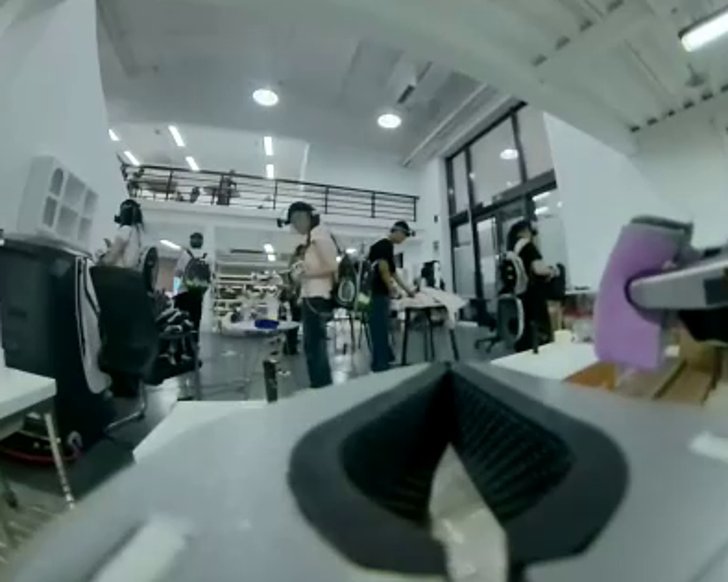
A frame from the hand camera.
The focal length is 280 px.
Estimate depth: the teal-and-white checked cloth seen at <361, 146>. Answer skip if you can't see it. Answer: skip
cloth visible? (Y/N) Answer: Y
